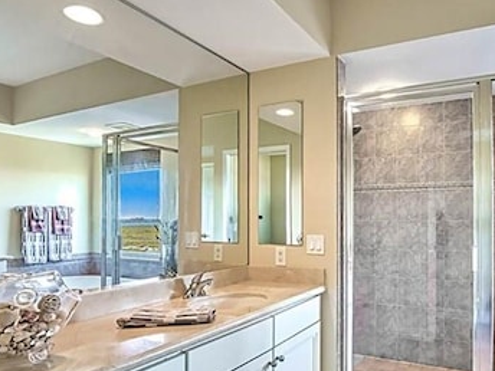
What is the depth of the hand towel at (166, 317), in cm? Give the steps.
Edges: (117, 319), (215, 315)
True size ≈ 36.8 cm
Size in the image = √((215 - 117)² + (319 - 315)²) = 98 px
Focal length ≈ 410 px
Distance = focal length · true size / size in the image = 410 · 36.8 / 98 = 154.0 cm
